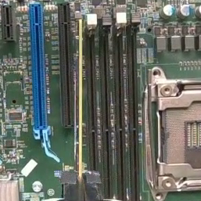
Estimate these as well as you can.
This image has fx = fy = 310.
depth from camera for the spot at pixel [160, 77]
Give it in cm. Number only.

23.9

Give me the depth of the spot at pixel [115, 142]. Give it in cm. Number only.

23.7

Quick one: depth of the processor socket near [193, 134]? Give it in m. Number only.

0.246

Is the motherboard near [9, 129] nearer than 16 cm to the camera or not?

No

